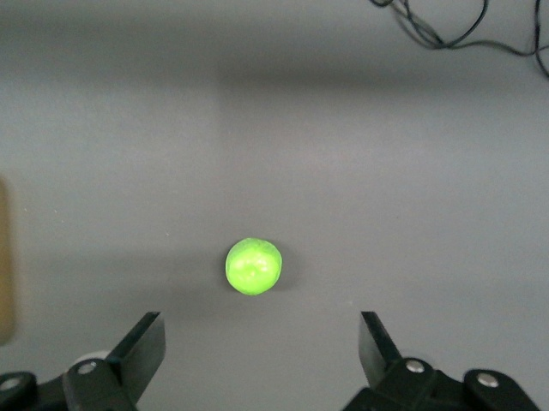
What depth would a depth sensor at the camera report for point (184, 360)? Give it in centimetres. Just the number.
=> 50.6
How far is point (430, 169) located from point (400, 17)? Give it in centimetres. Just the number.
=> 22.3
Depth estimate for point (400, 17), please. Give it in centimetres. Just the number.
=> 47.3
